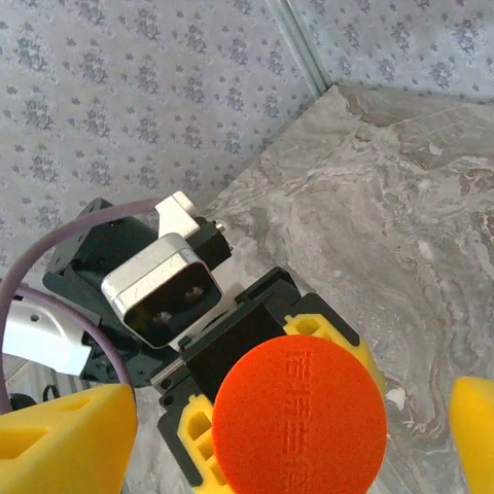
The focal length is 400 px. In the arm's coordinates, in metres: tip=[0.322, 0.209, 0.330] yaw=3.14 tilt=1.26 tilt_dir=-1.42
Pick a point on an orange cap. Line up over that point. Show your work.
Orange cap: at (301, 421)
Spot straight below the gripper: (328, 431)
Offset right in the image ≈ -0.007 m
Offset up in the image ≈ 0.003 m
Image right, in the arm's axes = (cos(yaw), sin(yaw)) = (cos(3.14), sin(3.14)) = (-1.000, 0.002)
Image up, in the arm's axes = (-sin(yaw), cos(yaw)) = (-0.002, -1.000)
Move = offset right · image right + offset up · image up = -0.007 · (-1.000, 0.002) + 0.003 · (-0.002, -1.000) = (0.007, -0.003) m
Goal = tip + move = (0.322, 0.209) + (0.007, -0.003) = (0.329, 0.206) m
Distance to move = √(0.007² + (-0.003)²) = 0.008 m
Lined up before the move (within 0.02 m)? 0.008 < 0.02, so yes
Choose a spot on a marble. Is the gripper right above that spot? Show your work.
Marble: at (452, 223)
Spot straight below the gripper: (328, 431)
Offset right in the image ≈ 0.079 m
Offset up in the image ≈ 0.322 m
Image right, in the arm's axes = (cos(yaw), sin(yaw)) = (cos(3.14), sin(3.14)) = (-1.000, 0.002)
Image up, in the arm's axes = (-sin(yaw), cos(yaw)) = (-0.002, -1.000)
Move = offset right · image right + offset up · image up = 0.079 · (-1.000, 0.002) + 0.322 · (-0.002, -1.000) = (-0.080, -0.322) m
Goal = tip + move = (0.322, 0.209) + (-0.080, -0.322) = (0.242, -0.113) m
Distance to move = √((-0.080)² + (-0.322)²) = 0.332 m
Lined up (within 0.02 m)? 0.332 ≥ 0.02, so no
